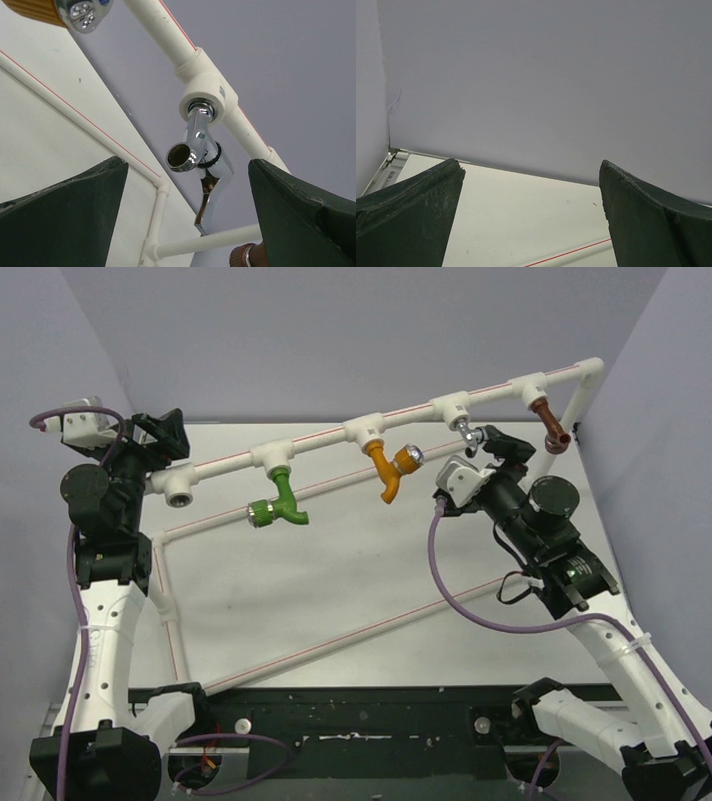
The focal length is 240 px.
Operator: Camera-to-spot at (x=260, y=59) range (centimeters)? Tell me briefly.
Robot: Looks like 50.9 cm.
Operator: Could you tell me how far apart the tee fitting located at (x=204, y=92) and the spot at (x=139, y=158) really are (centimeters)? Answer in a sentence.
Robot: They're about 51.3 cm apart.
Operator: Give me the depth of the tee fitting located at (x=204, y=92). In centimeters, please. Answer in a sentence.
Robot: I'd estimate 18.4 cm.
